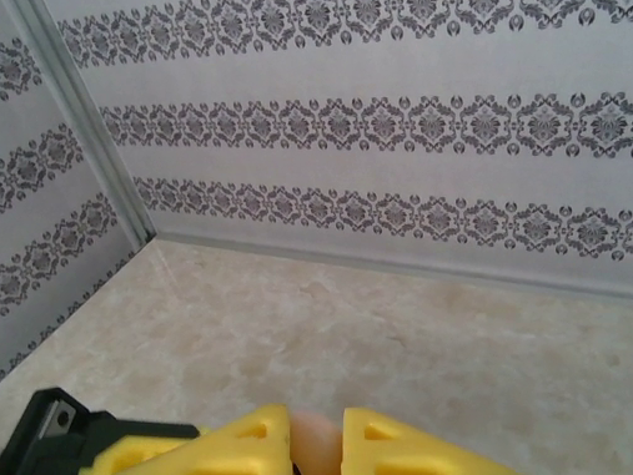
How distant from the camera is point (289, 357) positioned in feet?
1.974

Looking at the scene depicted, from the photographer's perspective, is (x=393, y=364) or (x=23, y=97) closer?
(x=393, y=364)

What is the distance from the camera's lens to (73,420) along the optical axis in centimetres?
19.4

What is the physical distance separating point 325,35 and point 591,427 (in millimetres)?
491

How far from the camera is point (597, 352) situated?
516mm

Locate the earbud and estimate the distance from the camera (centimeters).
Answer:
[312, 449], 8.9 centimeters

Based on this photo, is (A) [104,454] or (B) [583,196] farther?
(B) [583,196]

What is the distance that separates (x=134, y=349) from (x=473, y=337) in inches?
17.64

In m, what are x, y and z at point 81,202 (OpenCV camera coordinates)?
(-0.404, -0.060, 0.843)

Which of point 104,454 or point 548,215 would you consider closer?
point 104,454

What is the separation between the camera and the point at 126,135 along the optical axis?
2.700 ft

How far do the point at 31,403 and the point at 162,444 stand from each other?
6.2cm

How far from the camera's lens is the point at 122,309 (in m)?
0.750

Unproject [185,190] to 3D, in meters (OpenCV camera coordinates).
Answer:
(-0.224, -0.081, 0.841)

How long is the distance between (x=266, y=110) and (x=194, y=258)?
29.2 centimetres

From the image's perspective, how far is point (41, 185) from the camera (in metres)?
0.777

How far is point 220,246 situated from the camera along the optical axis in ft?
2.785

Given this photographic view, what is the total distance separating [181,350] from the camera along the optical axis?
0.650 meters
